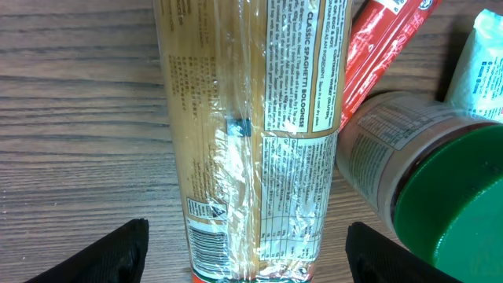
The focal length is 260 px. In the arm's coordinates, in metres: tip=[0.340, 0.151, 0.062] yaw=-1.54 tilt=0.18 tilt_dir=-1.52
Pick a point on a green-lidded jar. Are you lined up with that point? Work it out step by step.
Green-lidded jar: at (420, 154)
Where the gripper would land: (238, 187)
Error right in the image ≈ 0.070 m
Error up in the image ≈ 0.025 m
Image right, in the arm's axes = (cos(yaw), sin(yaw)) = (cos(-1.54), sin(-1.54)) = (0.031, -1.000)
Image up, in the arm's axes = (-sin(yaw), cos(yaw)) = (1.000, 0.031)
Move = error right × image right + error up × image up = 0.070 × (0.031, -1.000) + 0.025 × (1.000, 0.031) = (0.027, -0.069) m
Goal = tip + move = (0.340, 0.151) + (0.027, -0.069) = (0.367, 0.082) m
Length of the move = √(0.027² + (-0.069)²) = 0.074 m
Lined up (within 0.02 m)? 0.074 ≥ 0.02, so no
